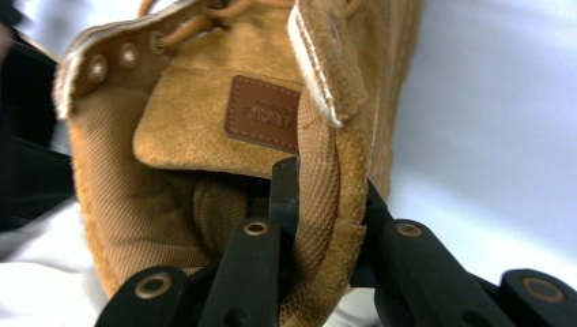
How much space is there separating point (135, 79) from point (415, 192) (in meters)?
0.18

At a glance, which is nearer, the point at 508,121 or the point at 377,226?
the point at 377,226

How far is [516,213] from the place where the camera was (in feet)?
0.58

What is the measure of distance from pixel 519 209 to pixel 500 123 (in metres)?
0.05

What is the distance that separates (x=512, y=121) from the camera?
0.567 feet

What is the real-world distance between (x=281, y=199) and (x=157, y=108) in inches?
3.03

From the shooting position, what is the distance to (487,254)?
184 mm

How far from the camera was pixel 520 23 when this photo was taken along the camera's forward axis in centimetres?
16.7

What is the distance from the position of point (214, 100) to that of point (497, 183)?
6.76 inches

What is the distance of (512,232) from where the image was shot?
6.98 inches

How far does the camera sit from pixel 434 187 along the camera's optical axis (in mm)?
193

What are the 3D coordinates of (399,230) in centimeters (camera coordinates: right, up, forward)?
(2.8, -1.7, 7.3)

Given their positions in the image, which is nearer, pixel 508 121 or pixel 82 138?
pixel 82 138

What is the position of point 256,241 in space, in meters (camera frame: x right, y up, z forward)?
(-0.007, -0.018, 0.069)

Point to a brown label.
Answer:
(263, 113)

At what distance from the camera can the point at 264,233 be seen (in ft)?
0.24

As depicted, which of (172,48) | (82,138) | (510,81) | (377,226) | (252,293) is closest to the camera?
(252,293)

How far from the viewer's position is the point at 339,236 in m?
0.07
